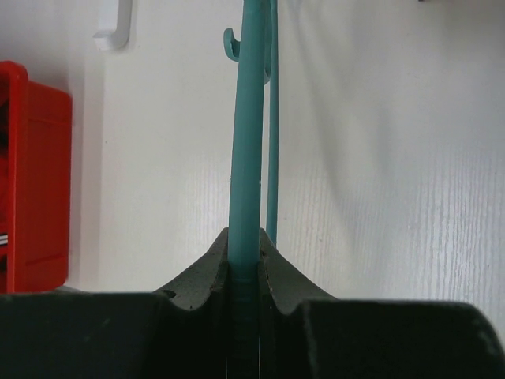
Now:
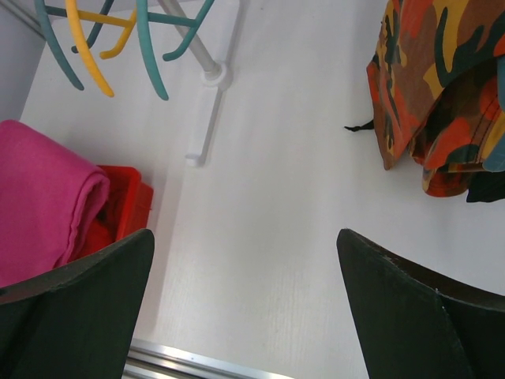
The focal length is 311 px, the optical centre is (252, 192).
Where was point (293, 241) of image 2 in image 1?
hidden
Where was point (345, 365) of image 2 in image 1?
hidden
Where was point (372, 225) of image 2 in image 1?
[392, 110]
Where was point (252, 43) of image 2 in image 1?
out of view
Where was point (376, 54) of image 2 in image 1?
out of view
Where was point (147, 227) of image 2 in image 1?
[71, 150]
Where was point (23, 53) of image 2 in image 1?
out of view
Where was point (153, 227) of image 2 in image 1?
[78, 150]
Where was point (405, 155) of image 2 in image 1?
out of view
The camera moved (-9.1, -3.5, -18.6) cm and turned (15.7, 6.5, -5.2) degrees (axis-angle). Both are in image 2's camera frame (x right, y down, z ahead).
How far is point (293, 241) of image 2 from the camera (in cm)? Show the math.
Match in image 1: hidden, so can't triangulate
Depth ≈ 48.8 cm
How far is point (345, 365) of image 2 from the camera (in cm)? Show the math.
Match in image 1: hidden, so can't triangulate
Depth ≈ 42.4 cm
